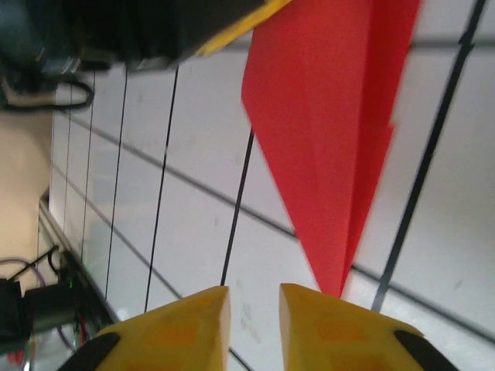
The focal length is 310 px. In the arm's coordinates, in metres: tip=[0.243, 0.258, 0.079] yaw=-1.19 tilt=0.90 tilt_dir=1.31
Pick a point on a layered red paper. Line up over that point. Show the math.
Layered red paper: at (326, 65)
Going straight down, the gripper lands at: (361, 263)
Error right in the picture: about -0.013 m
Error up in the picture: about 0.096 m
Picture right, in the arm's axes = (cos(yaw), sin(yaw)) = (cos(-1.19), sin(-1.19)) = (0.372, -0.928)
Picture up, in the arm's axes = (-sin(yaw), cos(yaw)) = (0.928, 0.372)
Move = error right * picture right + error up * picture up = -0.013 * (0.372, -0.928) + 0.096 * (0.928, 0.372) = (0.084, 0.048) m
Target = tip + move = (0.243, 0.258) + (0.084, 0.048) = (0.327, 0.306) m
Length of the move = sqrt(0.084^2 + 0.048^2) = 0.097 m
Lined up already (within 0.02 m)? 0.097 >= 0.02, so no
